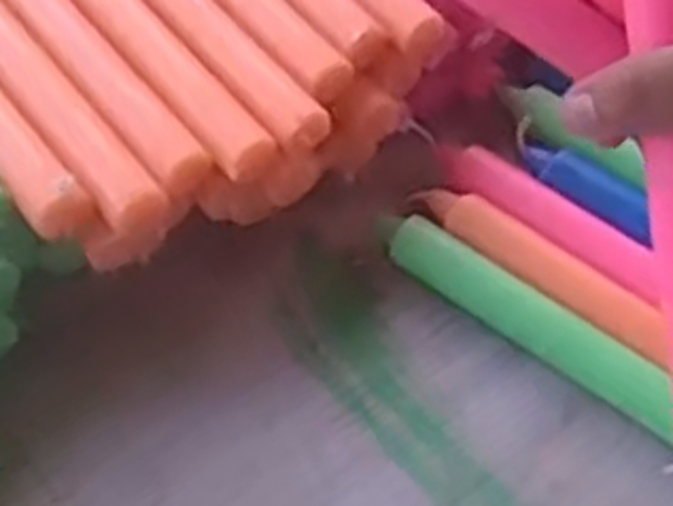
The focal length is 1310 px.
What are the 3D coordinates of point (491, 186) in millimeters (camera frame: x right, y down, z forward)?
(57, -25, 485)

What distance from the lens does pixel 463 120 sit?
52.0 cm

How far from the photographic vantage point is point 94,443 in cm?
46.1

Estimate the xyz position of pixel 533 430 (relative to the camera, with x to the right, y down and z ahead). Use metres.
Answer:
(0.067, 0.060, 0.450)

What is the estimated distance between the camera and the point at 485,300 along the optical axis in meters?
0.46

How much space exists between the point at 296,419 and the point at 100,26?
6.15 inches

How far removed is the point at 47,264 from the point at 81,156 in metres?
0.05

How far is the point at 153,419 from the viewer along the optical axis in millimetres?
465

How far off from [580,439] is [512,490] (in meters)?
0.03

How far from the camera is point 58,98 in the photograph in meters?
0.47

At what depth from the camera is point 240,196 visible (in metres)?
0.46

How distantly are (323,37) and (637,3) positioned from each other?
154 millimetres

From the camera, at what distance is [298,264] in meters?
0.50

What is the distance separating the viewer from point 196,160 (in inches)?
17.61

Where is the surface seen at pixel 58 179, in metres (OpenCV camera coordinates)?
(-0.087, -0.024, 0.443)

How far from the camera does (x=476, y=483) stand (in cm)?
44.1
